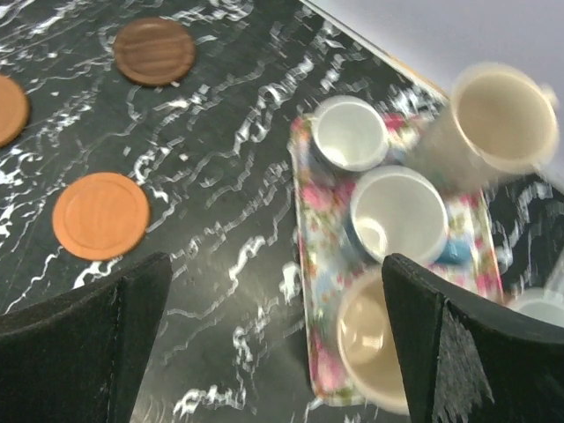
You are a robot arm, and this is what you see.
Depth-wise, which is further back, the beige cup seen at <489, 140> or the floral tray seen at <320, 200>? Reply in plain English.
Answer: The floral tray sits farther back.
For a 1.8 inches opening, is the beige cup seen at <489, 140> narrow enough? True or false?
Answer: false
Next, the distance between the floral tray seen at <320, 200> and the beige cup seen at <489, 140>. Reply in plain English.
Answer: The distance is about 6.9 inches.
